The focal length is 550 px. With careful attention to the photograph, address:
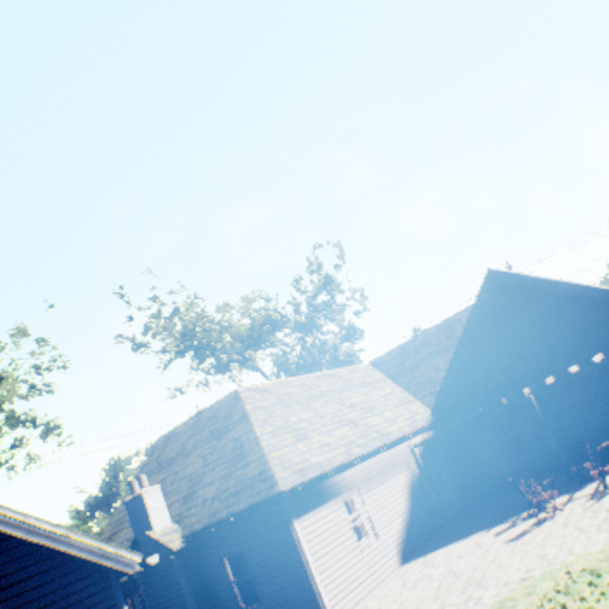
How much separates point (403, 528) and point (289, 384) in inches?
338

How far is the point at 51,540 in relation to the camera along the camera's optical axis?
9.92 metres

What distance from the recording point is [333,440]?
59.9 ft

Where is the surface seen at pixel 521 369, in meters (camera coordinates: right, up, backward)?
(8.41, -2.56, -20.33)

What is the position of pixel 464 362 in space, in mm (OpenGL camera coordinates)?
(6587, -2425, -21766)

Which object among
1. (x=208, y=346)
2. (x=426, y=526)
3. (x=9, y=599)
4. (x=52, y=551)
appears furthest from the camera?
(x=208, y=346)

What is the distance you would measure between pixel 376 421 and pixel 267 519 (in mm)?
6977

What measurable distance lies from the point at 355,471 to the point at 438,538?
373 centimetres

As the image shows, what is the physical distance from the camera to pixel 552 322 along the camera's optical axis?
772 inches

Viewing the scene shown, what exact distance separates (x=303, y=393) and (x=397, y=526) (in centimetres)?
741

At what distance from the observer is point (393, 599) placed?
43.6 feet

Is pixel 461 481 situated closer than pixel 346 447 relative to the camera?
No

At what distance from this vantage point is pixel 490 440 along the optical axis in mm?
21107

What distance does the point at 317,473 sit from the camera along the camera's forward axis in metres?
15.6

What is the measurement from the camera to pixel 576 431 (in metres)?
19.1

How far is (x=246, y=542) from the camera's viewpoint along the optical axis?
15.4 meters

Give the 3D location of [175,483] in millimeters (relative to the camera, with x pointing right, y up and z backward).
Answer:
(-4379, -6384, -20181)

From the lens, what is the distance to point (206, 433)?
70.8 ft

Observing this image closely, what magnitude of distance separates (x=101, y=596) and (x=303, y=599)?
5.71m

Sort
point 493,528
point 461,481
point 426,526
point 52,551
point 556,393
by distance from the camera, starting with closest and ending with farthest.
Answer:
point 52,551 → point 493,528 → point 426,526 → point 556,393 → point 461,481

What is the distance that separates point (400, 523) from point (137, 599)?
9.05 metres

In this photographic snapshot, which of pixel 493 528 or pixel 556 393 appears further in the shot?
pixel 556 393

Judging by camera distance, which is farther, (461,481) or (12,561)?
(461,481)
